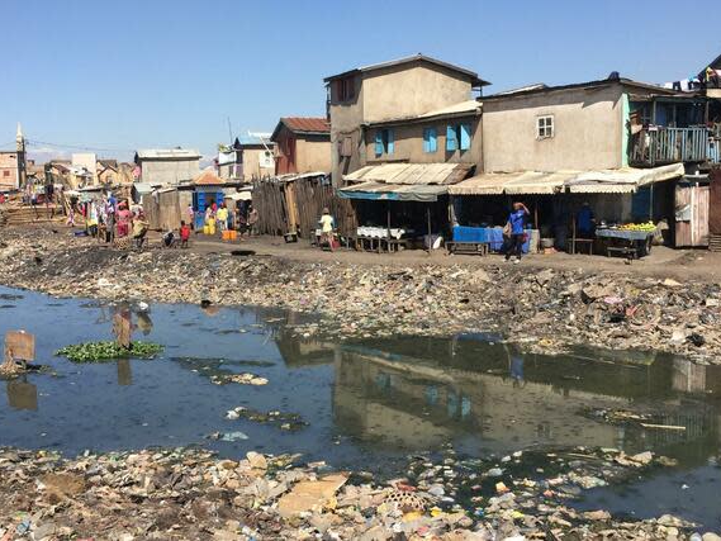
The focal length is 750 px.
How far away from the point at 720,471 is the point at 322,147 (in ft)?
91.7

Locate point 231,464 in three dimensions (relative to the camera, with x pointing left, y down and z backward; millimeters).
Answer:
(1426, 2138, -8207)

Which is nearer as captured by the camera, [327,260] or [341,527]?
[341,527]

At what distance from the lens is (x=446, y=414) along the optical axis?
411 inches

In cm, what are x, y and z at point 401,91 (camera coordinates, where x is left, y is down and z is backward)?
(-148, -655, -2747)

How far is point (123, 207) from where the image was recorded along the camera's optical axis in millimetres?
27365

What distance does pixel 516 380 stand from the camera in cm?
1207

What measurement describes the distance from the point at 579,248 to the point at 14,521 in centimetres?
1637

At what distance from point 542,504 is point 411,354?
6562mm

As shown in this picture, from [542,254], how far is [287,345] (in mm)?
8377

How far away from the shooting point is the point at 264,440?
931 cm

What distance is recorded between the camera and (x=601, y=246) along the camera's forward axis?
63.9 feet

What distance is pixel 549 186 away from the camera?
63.1 ft

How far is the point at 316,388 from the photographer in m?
11.8

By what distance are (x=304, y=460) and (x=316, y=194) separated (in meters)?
18.3

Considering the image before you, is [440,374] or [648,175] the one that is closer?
[440,374]

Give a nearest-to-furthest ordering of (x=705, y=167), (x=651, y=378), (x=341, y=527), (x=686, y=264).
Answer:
(x=341, y=527), (x=651, y=378), (x=686, y=264), (x=705, y=167)

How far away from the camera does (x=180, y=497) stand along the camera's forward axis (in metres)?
7.19

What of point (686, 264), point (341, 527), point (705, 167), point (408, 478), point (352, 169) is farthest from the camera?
point (352, 169)

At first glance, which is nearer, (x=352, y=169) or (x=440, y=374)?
(x=440, y=374)

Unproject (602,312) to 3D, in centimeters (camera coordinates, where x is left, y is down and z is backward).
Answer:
(-474, 82, -1485)

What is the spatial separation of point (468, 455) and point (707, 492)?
8.21 feet

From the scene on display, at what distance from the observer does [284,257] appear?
2206 cm
